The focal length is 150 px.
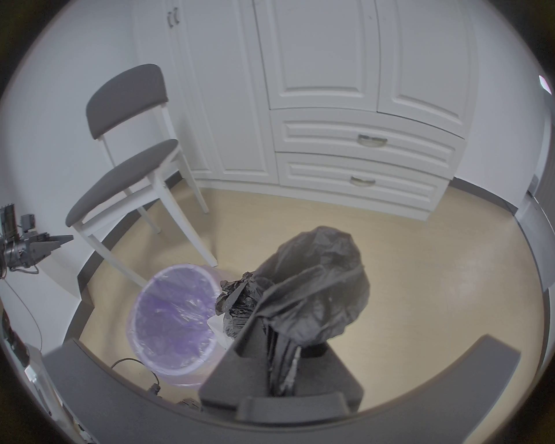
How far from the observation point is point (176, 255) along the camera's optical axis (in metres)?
0.620

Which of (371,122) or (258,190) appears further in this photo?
(258,190)

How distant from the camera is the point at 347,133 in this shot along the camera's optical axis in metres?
0.474

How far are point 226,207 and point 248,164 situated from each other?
275 millimetres

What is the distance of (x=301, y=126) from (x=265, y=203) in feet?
1.416

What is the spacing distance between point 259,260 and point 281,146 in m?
0.491

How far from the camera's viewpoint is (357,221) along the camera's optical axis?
64.8 centimetres

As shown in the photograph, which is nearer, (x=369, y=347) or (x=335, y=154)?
(x=369, y=347)

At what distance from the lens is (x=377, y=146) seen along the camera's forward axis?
461 millimetres

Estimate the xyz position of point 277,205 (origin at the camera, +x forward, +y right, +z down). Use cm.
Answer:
(79.0, 0.2, -8.6)

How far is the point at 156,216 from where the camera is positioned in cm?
86.7

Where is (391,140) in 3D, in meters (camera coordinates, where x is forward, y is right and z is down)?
(0.423, 0.414, -0.298)

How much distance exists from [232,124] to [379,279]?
0.886 metres

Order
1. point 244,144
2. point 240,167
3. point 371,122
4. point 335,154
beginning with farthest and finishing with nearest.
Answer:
point 240,167 > point 244,144 > point 335,154 > point 371,122

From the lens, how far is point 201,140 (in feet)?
2.369

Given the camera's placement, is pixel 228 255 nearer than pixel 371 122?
No

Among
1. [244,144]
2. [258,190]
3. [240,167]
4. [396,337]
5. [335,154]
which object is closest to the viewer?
[396,337]

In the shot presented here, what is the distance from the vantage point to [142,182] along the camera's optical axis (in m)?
0.279

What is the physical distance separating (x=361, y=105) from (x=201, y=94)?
686 mm

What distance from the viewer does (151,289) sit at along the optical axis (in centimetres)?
27.0

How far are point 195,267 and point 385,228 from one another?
0.743 meters

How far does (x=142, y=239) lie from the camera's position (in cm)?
72.6

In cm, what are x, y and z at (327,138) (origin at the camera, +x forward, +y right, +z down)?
(51.7, 19.4, -32.3)
